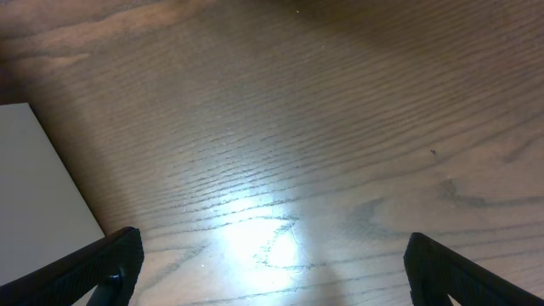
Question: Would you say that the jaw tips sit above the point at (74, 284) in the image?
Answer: yes

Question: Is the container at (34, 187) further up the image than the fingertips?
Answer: yes

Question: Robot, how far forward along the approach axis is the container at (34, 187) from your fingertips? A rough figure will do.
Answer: 0.10 metres

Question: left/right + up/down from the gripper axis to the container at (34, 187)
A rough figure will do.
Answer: 0.17 metres to the left, then 0.04 metres down

